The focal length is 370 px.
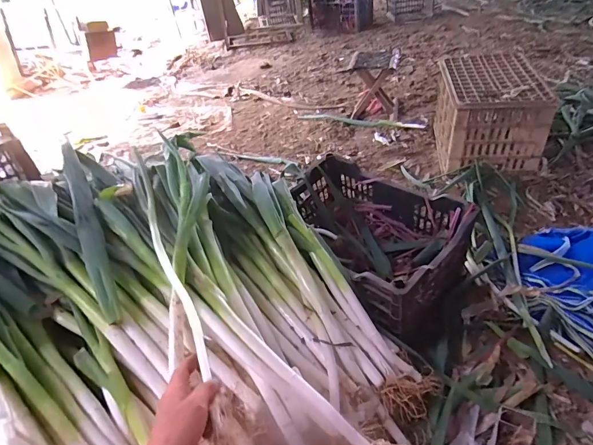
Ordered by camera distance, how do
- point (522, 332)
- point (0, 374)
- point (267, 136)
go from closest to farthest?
point (0, 374), point (522, 332), point (267, 136)

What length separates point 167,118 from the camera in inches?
82.95

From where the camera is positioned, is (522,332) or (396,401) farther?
(522,332)

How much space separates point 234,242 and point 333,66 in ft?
6.206

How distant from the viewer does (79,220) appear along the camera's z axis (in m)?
0.741

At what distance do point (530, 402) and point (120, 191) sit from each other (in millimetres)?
974

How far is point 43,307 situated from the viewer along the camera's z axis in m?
0.662

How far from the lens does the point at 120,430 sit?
22.51 inches

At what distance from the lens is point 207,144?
1814mm

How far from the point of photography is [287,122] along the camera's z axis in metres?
1.926

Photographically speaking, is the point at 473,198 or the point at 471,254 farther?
the point at 473,198

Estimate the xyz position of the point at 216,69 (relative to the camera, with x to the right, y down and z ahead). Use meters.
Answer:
(-0.560, -1.091, 2.673)

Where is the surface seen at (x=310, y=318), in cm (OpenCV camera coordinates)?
(3.1, 19.2, 73.5)

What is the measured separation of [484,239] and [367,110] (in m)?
1.088

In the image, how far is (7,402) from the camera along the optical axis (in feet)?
1.714

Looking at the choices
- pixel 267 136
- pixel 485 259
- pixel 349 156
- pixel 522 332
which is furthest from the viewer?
pixel 267 136

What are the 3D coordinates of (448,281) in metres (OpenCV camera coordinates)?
(0.379, 0.146, 0.879)

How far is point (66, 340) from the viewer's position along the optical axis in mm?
656

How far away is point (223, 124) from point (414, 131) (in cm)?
100.2

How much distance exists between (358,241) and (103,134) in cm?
164.1

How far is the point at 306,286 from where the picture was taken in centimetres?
73.9

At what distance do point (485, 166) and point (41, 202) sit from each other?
127.3 centimetres

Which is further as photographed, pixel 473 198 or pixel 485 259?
pixel 473 198
